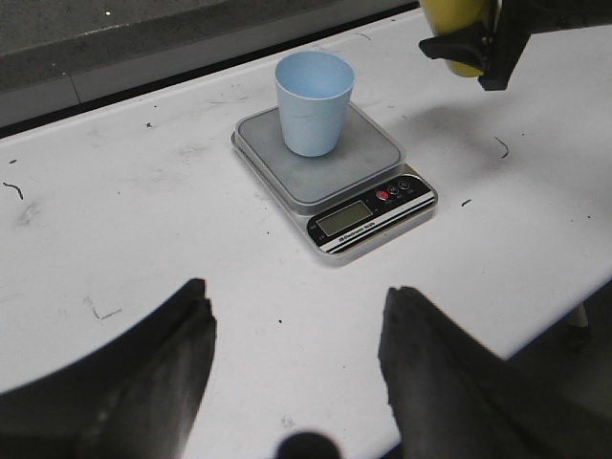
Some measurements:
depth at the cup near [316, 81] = 18.4 in
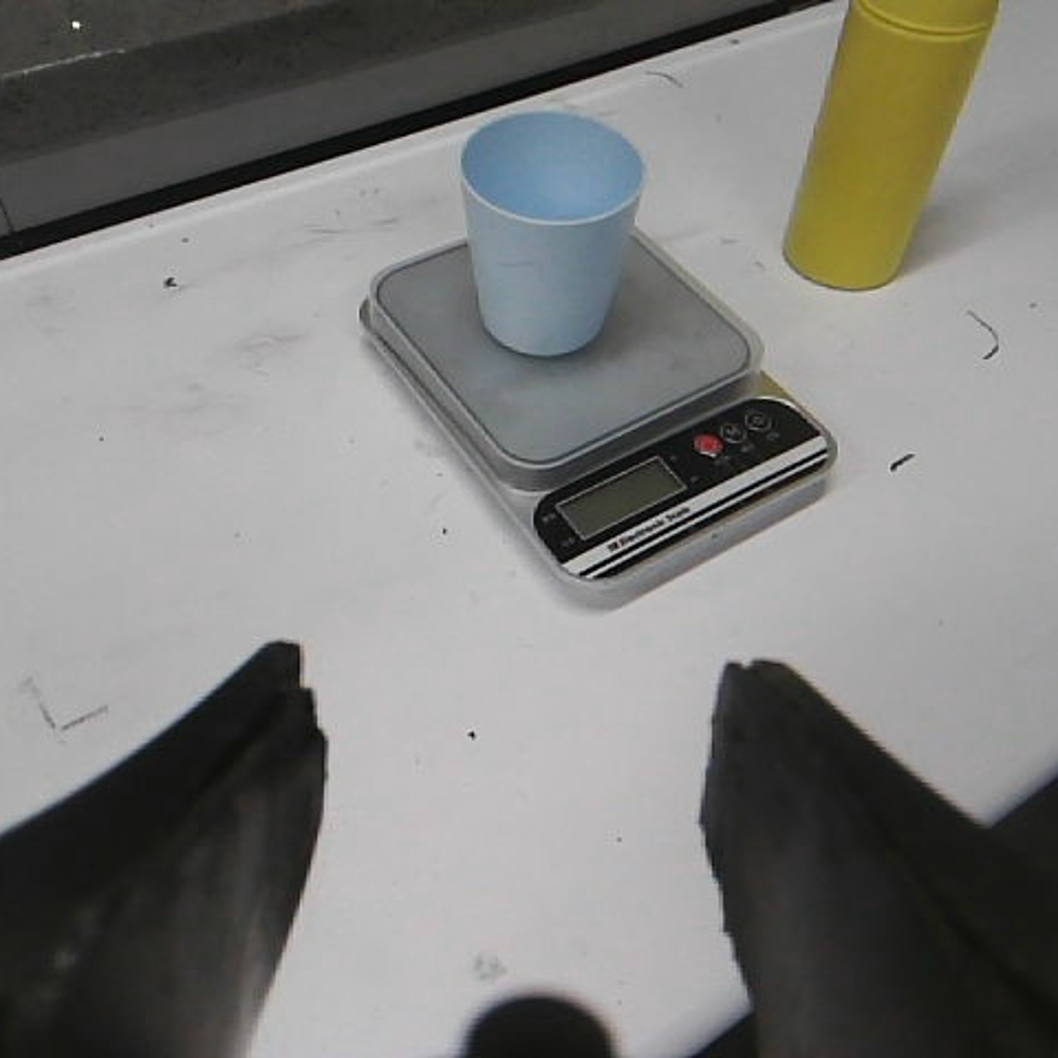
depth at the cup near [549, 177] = 18.3 in
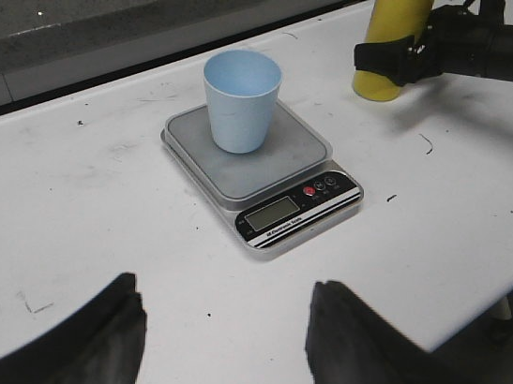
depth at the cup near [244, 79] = 18.4 in
